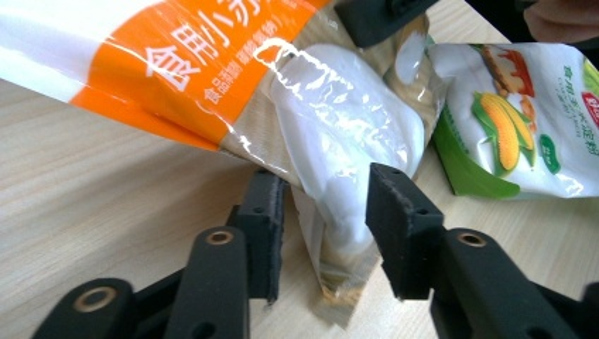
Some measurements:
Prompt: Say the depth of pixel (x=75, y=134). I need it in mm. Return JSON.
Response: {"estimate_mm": 142}

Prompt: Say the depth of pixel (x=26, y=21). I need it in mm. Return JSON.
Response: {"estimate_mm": 73}

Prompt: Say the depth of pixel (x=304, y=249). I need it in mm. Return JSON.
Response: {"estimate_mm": 151}

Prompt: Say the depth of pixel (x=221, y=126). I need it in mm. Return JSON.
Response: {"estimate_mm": 92}

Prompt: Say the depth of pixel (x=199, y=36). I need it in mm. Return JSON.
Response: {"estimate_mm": 88}

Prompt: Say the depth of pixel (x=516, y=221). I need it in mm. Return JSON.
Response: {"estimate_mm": 205}

